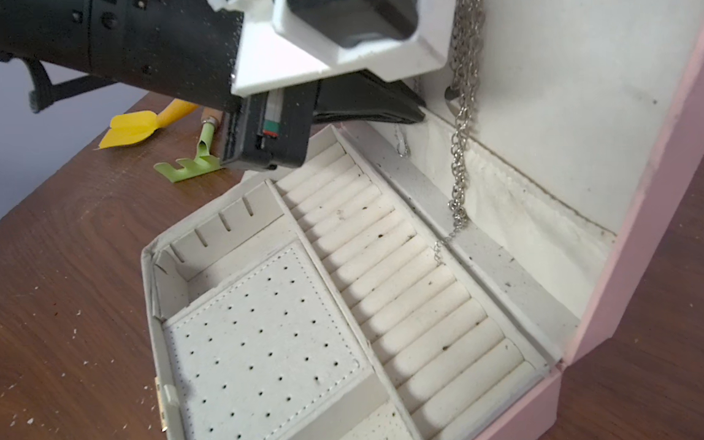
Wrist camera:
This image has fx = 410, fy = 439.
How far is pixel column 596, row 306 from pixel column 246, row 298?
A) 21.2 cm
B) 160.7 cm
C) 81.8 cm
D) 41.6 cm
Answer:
A)
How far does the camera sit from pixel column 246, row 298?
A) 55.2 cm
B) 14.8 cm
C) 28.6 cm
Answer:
C)
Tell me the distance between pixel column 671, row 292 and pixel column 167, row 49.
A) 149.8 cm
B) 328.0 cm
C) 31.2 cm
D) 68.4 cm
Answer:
C)
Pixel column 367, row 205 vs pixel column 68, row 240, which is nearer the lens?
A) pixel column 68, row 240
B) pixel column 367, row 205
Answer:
B)
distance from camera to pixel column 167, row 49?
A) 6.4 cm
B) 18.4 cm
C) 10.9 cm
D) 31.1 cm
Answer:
B)
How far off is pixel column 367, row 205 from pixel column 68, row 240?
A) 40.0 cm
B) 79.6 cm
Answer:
A)
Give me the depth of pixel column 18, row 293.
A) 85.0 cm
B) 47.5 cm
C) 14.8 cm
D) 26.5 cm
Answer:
B)
